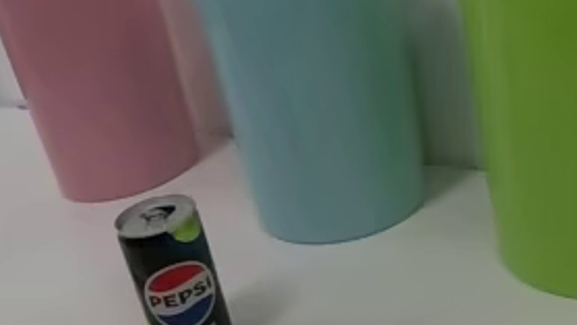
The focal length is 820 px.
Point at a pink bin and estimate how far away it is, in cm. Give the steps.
Position in the image: (94, 56)
Edge pixels: (24, 93), (172, 55)
Size in pixels = √((172 - 24)² + (93 - 55)²) = 153 px
Real size ≈ 14.5 cm
Depth = focal length · real size / size in pixels = 820 · 14.5 / 153 = 77.7 cm
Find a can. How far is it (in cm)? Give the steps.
Position in the image: (170, 259)
Edge pixels: (139, 293), (213, 268)
Size in pixels = √((213 - 139)² + (293 - 268)²) = 78 px
Real size ≈ 4.8 cm
Depth = focal length · real size / size in pixels = 820 · 4.8 / 78 = 50.5 cm
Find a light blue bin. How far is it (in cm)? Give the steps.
Position in the image: (311, 56)
Edge pixels: (227, 99), (411, 71)
Size in pixels = √((411 - 227)² + (99 - 71)²) = 186 px
Real size ≈ 14.5 cm
Depth = focal length · real size / size in pixels = 820 · 14.5 / 186 = 63.9 cm
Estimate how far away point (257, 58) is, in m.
0.589
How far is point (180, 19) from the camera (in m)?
0.865
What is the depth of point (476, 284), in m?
0.560
